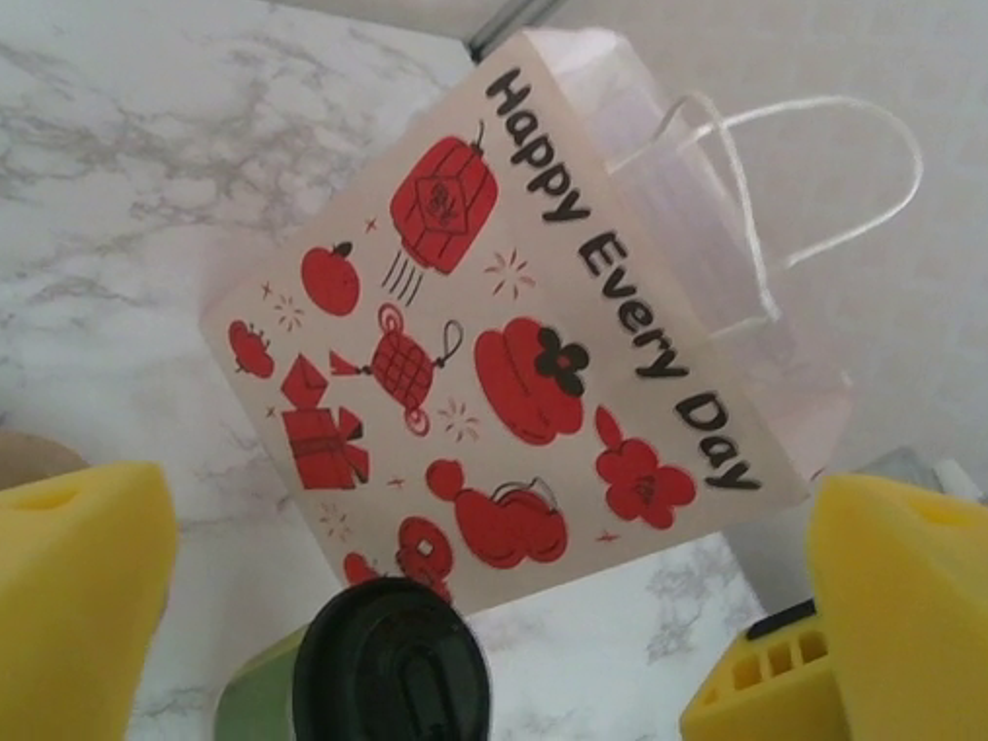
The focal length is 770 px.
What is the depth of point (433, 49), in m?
0.793
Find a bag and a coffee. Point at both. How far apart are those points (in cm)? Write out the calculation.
Bag: at (507, 371), depth ≈ 33.0 cm
Coffee: at (390, 667), depth ≈ 28.7 cm
Gap in the image plane ≈ 11.6 cm
Depth gap = 33.0 - 28.7 = 4.3 cm
Total distance = sqrt(gap in the image plane^2 + depth gap^2) = sqrt(11.6^2 + 4.3^2) = 12.4 cm
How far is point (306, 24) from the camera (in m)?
0.665
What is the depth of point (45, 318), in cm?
38.8
